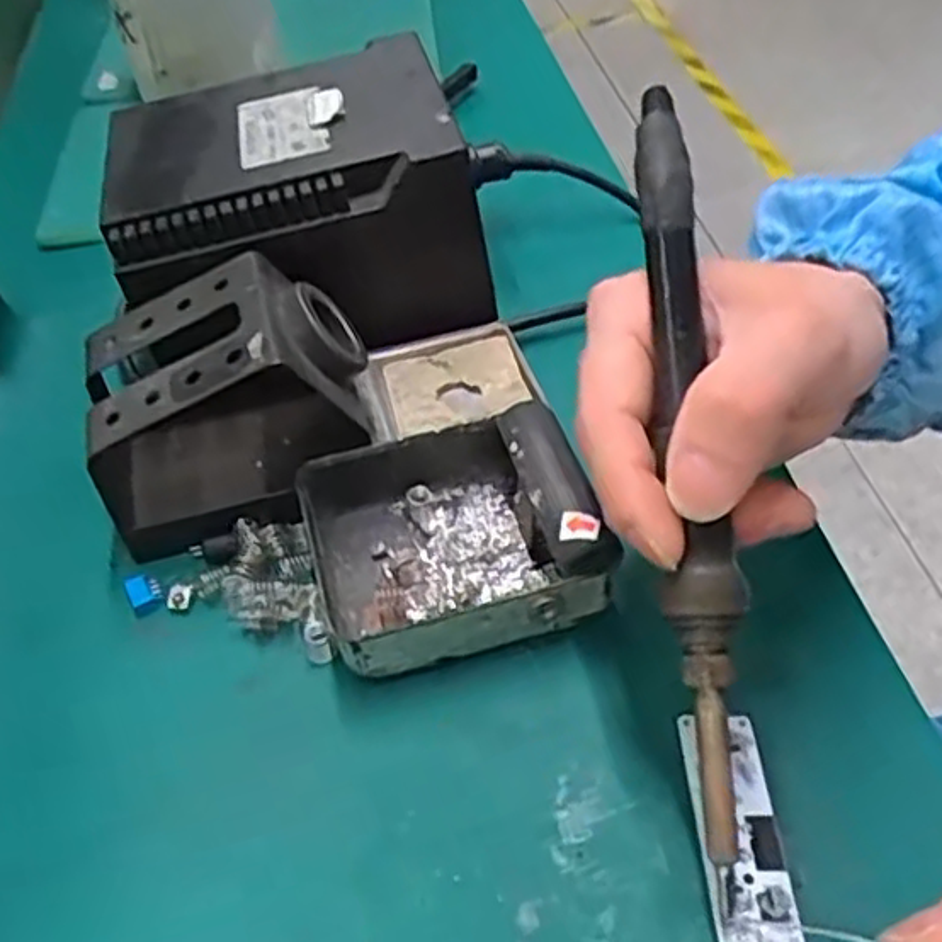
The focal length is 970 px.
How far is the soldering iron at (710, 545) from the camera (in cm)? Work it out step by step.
Edge pixels: (673, 101), (726, 915)
True size across the view ≈ 20.5 cm
Size in pixels = √((726 - 673)² + (915 - 101)²) = 816 px
Depth = focal length × true size / size in pixels = 970 × 20.5 / 816 = 24.4 cm
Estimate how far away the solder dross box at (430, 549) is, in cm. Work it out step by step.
Edge pixels: (316, 580), (597, 502)
True size across the view ≈ 9.7 cm
Size in pixels = √((597 - 316)² + (580 - 502)²) = 292 px
Depth = focal length × true size / size in pixels = 970 × 9.7 / 292 = 32.2 cm
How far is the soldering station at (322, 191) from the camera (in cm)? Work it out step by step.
Edge pixels: (108, 249), (469, 161)
True size across the view ≈ 15.7 cm
Size in pixels = √((469 - 108)² + (249 - 161)²) = 372 px
Depth = focal length × true size / size in pixels = 970 × 15.7 / 372 = 40.9 cm
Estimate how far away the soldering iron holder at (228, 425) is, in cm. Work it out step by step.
Edge pixels: (91, 476), (362, 342)
True size across the view ≈ 10.8 cm
Size in pixels = √((362 - 91)² + (476 - 342)²) = 302 px
Depth = focal length × true size / size in pixels = 970 × 10.8 / 302 = 34.7 cm
